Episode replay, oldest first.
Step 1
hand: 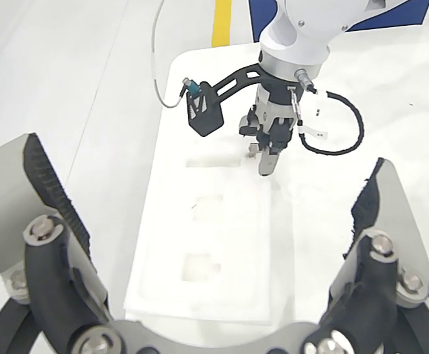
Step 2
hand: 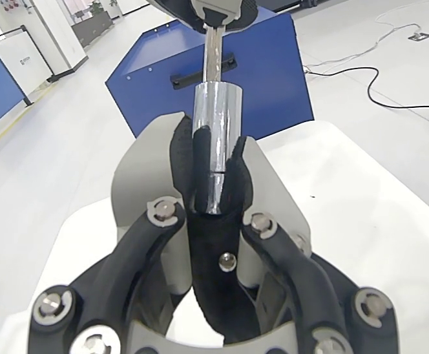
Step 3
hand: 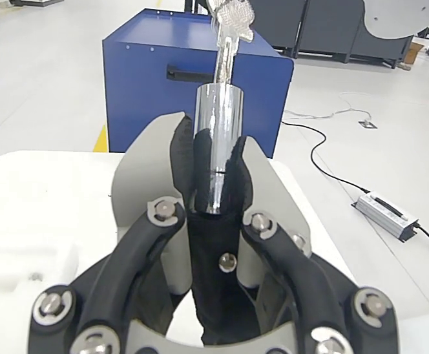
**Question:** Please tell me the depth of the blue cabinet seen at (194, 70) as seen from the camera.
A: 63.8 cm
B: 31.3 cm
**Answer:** A

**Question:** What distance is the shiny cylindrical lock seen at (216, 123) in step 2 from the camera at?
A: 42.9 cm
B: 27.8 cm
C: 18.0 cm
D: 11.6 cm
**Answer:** D

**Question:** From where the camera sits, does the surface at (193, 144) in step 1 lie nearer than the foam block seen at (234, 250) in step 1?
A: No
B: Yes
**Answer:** A

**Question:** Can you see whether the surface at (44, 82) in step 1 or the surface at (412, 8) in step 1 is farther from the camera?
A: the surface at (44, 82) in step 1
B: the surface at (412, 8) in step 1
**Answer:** A

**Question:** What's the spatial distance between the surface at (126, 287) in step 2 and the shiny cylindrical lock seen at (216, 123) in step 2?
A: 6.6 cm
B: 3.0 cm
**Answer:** A

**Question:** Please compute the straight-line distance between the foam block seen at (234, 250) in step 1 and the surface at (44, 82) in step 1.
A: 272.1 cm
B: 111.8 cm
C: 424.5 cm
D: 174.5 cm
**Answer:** D

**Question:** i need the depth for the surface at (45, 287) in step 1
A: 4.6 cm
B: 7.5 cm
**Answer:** B

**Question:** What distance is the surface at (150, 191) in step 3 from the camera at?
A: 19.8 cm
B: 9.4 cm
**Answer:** B

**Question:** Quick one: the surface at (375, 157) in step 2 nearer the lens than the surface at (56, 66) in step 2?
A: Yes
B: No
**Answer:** A

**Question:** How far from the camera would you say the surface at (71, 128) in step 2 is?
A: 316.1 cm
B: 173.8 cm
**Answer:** A

